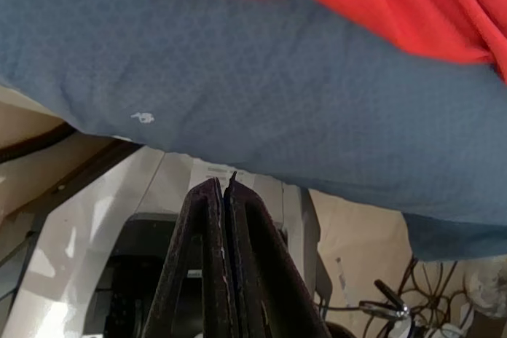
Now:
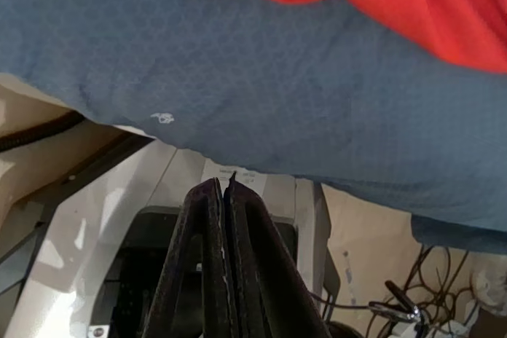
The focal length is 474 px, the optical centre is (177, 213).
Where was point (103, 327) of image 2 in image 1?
[97, 336]
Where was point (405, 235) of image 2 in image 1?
[397, 238]
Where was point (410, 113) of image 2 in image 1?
[380, 104]
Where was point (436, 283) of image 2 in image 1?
[429, 286]
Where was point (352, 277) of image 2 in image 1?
[345, 283]
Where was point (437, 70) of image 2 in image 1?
[402, 62]
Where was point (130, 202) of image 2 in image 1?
[118, 210]
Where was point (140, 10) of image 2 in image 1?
[113, 8]
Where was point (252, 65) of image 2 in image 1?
[224, 60]
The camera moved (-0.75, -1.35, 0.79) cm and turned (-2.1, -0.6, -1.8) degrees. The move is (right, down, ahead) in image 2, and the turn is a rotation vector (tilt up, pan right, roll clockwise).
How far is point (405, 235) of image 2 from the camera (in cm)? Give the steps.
In image 1: (397, 238)
Lens distortion: small
Without the rotation = (397, 238) rotated by (2.1, 0.6, 1.8) degrees = (402, 228)
Disparity in y = 228 - 235 = -7 px, too small to triangulate
Depth by eye ≈ 117.2 cm
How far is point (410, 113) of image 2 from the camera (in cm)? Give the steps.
In image 1: (380, 104)
Lens distortion: small
Without the rotation = (380, 104) rotated by (2.1, 0.6, 1.8) degrees = (391, 92)
Disparity in y = 92 - 113 = -21 px
Pixels from centre = 92 - 213 = -121 px
Depth = (focal length · move down - pixels from centre · move ahead) / disparity = (474 · (-1.35) - (-121) · 0.79) / (-21) = (-639.9 - (-95.59)) / (-21) = -544.31 / (-21) = 25.9 cm
